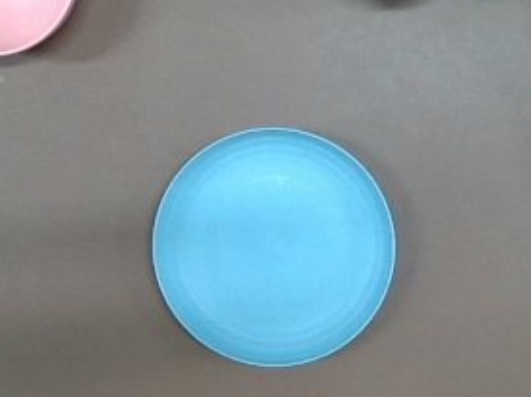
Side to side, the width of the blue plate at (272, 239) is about 7.9 in.
